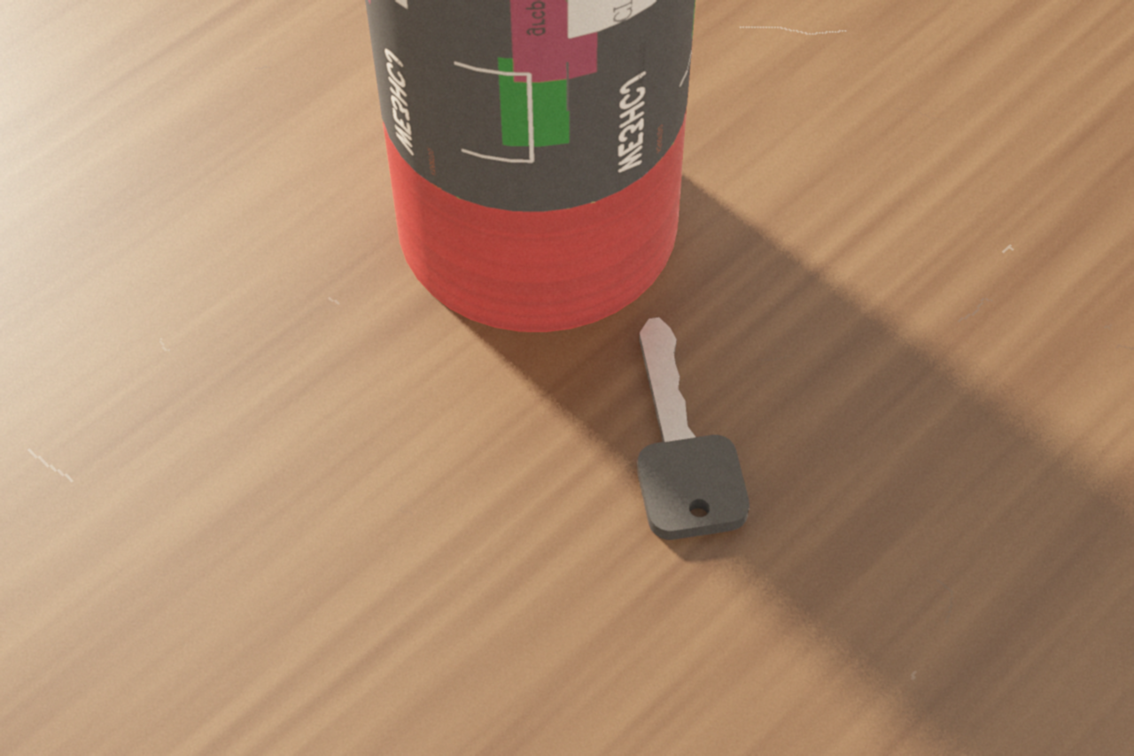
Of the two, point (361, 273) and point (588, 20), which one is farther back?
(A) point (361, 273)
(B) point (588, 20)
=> (A)
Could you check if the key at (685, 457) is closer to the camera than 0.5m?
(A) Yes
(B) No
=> (A)
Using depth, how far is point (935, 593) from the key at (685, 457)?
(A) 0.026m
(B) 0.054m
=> (B)
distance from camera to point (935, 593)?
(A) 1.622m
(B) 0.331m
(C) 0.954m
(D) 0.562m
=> (B)
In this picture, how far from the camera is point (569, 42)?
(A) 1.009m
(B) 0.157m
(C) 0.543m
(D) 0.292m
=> (D)
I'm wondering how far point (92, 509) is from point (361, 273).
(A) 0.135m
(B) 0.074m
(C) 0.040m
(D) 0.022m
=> (B)
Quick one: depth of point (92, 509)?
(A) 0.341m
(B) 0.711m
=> (A)
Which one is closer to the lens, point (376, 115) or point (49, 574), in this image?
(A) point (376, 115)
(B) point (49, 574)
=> (B)
